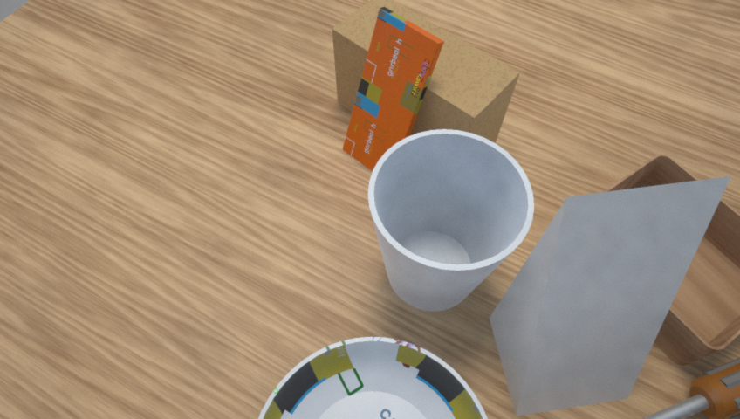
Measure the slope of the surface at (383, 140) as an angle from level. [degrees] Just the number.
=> 69
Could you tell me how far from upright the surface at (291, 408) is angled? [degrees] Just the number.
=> 40
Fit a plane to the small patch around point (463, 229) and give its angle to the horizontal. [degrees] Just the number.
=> 82
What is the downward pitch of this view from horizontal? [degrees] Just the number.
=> 60
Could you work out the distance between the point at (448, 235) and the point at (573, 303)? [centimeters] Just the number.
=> 12
